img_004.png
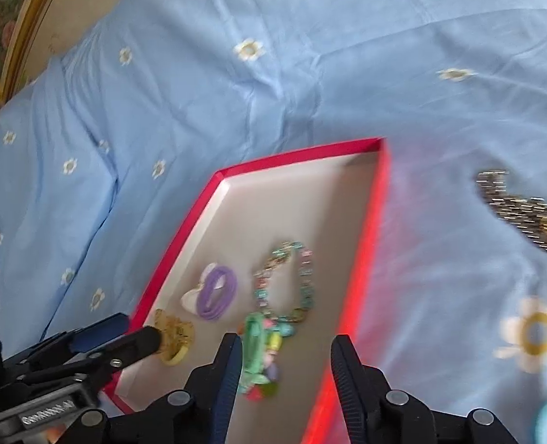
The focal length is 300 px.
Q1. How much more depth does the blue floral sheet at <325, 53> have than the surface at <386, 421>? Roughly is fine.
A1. Something like 0.35 metres.

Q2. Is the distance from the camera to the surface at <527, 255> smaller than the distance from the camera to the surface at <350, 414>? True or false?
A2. False

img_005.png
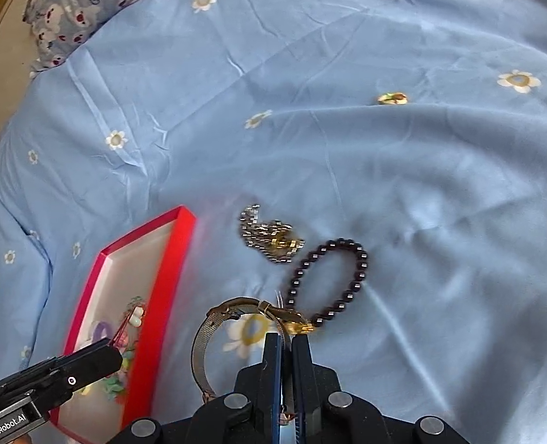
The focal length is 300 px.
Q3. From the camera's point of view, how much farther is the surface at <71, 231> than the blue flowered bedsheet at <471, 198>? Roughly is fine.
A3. Something like 0.53 metres.

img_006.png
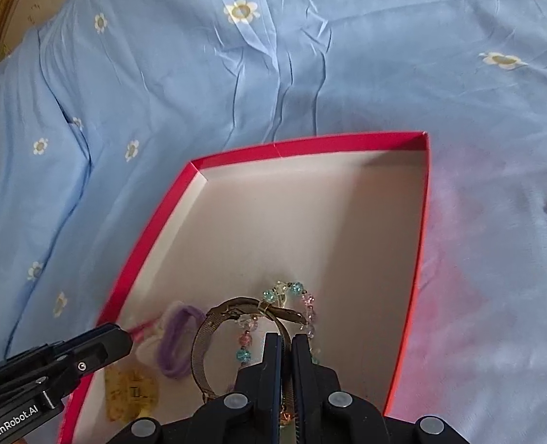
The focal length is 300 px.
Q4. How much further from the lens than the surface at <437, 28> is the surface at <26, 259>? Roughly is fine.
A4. I'd say 0.25 metres.

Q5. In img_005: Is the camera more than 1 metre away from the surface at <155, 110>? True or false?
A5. False

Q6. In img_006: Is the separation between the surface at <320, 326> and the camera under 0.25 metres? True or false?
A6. True

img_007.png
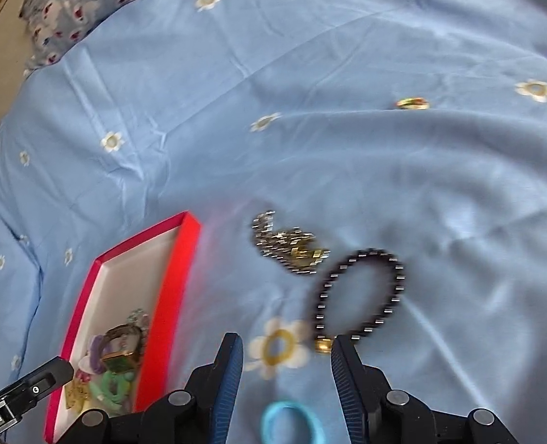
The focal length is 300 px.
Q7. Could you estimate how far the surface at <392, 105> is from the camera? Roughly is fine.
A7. Its depth is about 0.28 metres.

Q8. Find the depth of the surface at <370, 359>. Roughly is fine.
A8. Approximately 0.14 metres.

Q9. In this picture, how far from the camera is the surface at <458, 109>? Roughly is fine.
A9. Maybe 0.22 metres.

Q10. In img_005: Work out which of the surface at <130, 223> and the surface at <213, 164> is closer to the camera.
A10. That would be the surface at <213, 164>.

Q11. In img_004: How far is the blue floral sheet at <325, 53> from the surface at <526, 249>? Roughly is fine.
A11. Around 0.41 metres.

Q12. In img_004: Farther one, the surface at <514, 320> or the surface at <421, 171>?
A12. Probably the surface at <421, 171>.

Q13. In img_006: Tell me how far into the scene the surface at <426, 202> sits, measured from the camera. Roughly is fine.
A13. 0.13 metres from the camera.

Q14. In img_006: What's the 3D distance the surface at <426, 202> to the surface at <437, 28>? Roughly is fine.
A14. It comes to 0.27 metres.

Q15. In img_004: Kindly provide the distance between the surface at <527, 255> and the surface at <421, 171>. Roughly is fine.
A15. Just about 0.12 metres.

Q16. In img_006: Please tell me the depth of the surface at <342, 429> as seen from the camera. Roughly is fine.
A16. 0.06 metres.

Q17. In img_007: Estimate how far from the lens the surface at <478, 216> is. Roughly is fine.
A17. 0.16 metres.

